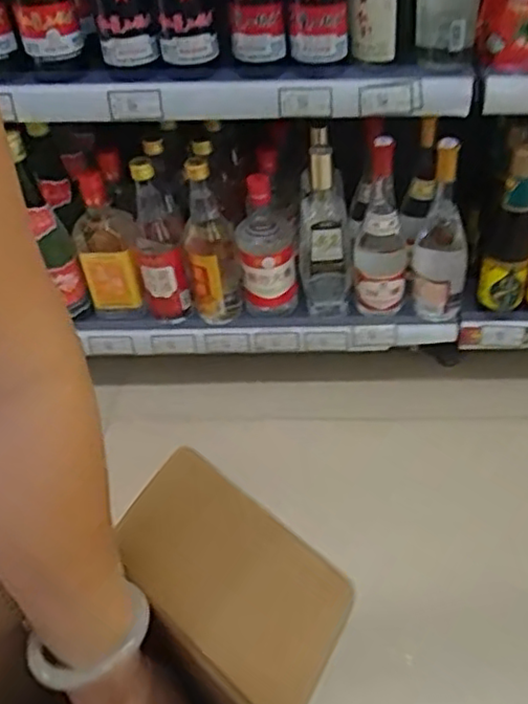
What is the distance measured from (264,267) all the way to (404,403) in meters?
0.322

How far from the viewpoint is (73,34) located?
774 millimetres

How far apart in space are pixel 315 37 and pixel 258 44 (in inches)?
2.65

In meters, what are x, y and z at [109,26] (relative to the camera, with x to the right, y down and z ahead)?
(-0.176, -0.370, 0.738)

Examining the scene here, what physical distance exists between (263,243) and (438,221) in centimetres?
24.2

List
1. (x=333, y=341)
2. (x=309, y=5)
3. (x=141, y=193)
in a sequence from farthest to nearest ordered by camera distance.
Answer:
(x=333, y=341)
(x=141, y=193)
(x=309, y=5)

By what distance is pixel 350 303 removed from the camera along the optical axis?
0.958 meters

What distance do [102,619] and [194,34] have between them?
60.7 cm

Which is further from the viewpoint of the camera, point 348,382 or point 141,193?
point 348,382

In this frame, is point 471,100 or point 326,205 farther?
point 326,205

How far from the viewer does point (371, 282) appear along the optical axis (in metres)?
0.905

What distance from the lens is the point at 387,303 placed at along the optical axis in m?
0.942

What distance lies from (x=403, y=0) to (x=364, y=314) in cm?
43.1

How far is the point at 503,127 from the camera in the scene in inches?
31.66

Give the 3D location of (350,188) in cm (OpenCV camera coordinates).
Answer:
(12.7, -24.2, 95.0)

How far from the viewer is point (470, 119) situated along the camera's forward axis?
74.9 cm

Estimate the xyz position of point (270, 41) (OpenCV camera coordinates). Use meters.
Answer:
(0.007, -0.358, 0.731)

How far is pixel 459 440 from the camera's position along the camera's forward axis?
99.9 centimetres

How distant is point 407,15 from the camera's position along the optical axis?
2.357ft

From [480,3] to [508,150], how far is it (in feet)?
0.641

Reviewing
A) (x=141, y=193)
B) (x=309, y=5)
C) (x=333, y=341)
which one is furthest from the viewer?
(x=333, y=341)

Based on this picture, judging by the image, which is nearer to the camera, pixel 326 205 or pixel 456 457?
pixel 326 205

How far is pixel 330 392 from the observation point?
41.75 inches
